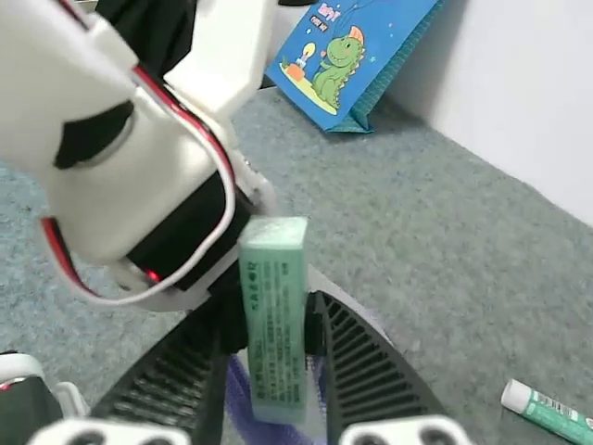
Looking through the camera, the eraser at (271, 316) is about 11.1 cm away.
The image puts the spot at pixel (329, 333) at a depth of 10.3 cm.
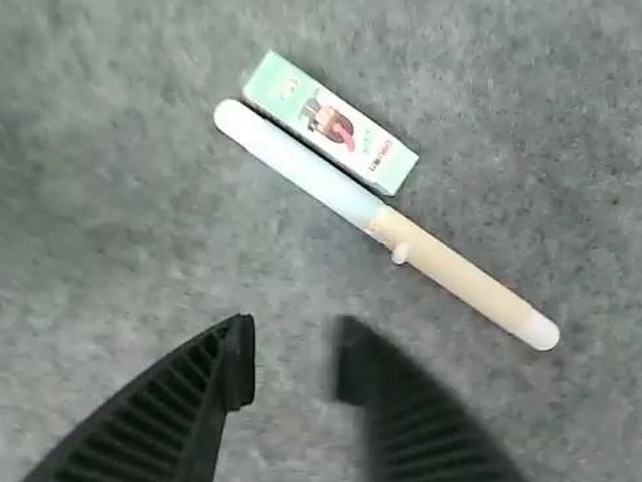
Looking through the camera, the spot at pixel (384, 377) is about 11.0 cm away.
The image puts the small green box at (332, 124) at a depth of 19.8 cm.
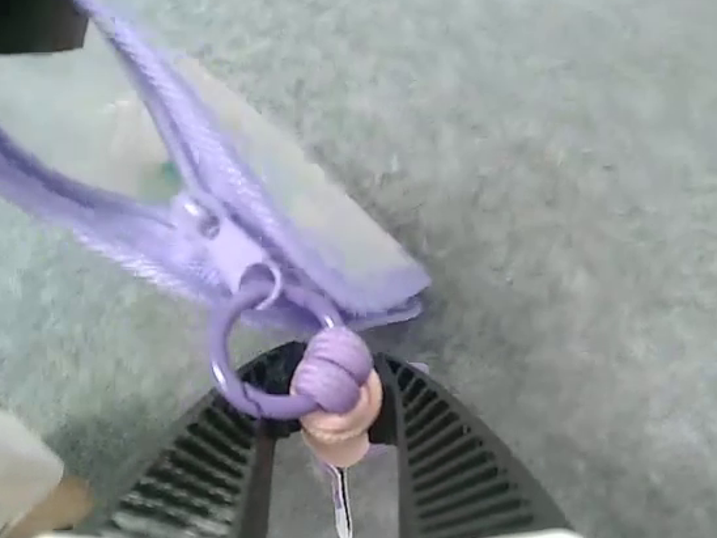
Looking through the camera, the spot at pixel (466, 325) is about 29.4 cm away.
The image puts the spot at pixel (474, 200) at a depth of 33.0 cm.
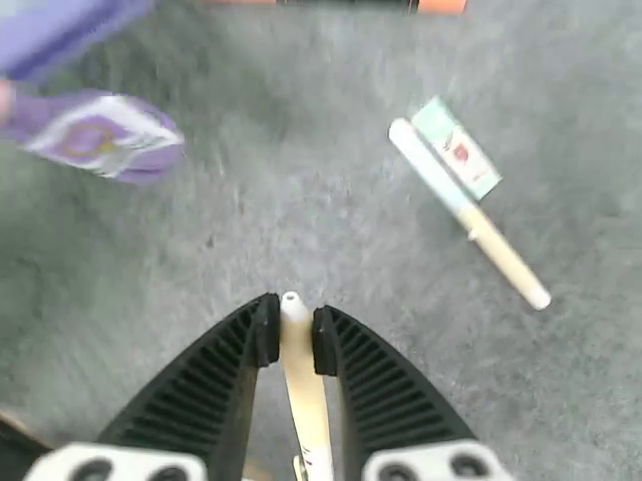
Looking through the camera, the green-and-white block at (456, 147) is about 25.9 cm away.
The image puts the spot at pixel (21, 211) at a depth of 25.1 cm.
